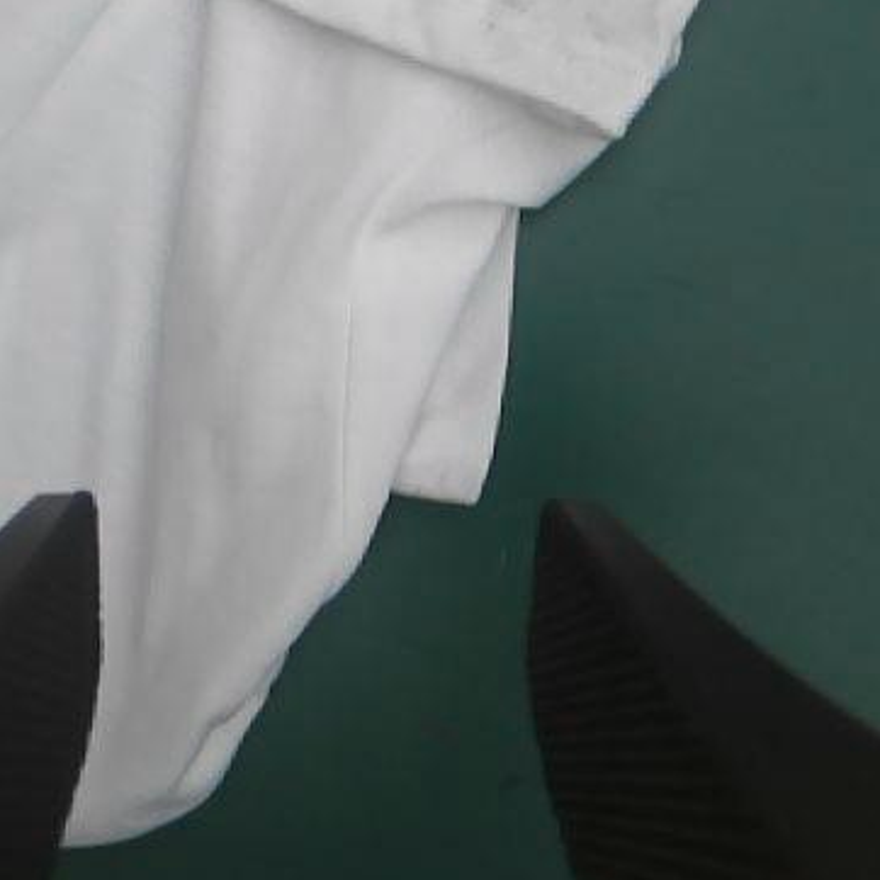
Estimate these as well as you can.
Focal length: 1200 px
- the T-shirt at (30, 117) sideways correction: 0.072 m to the left
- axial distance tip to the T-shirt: 0.200 m
